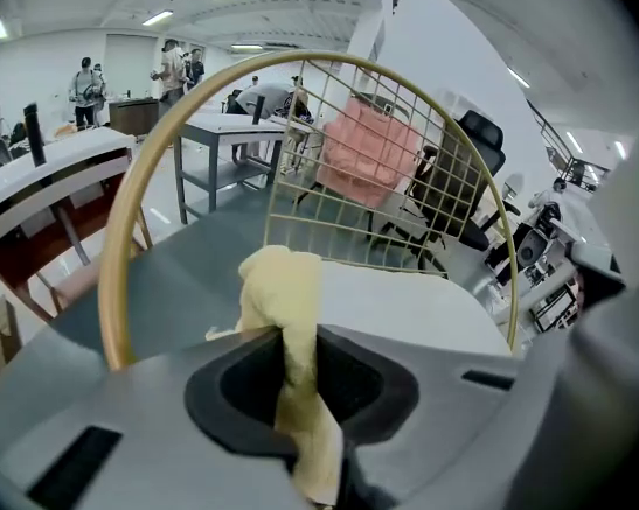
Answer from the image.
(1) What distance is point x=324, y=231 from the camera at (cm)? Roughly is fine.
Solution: 116 cm
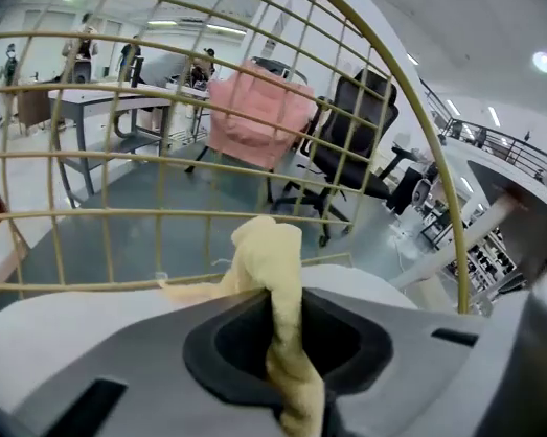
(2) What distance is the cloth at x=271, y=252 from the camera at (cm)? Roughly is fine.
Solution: 10 cm
